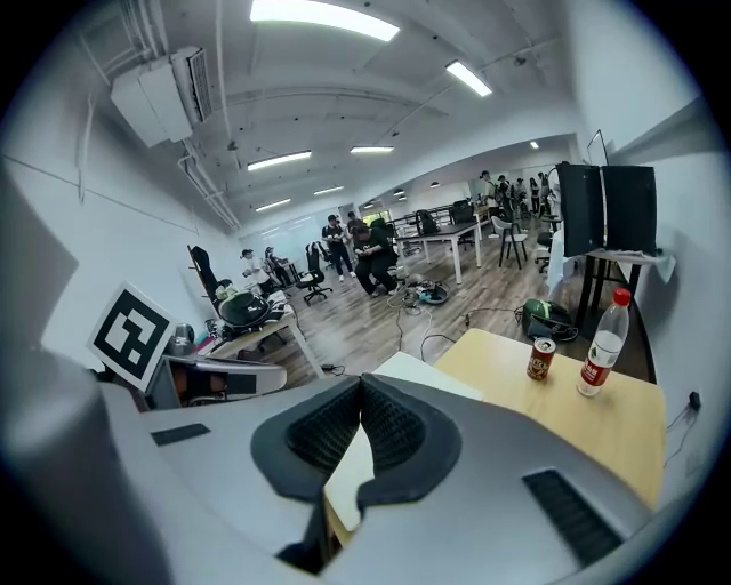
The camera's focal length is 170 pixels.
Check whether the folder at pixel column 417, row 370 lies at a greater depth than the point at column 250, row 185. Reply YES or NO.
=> NO.
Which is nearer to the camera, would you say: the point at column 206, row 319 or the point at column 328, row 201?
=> The point at column 206, row 319.
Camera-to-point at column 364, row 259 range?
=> About 2.68 m.
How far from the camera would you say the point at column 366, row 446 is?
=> About 0.25 m.
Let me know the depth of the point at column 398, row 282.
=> About 2.96 m.
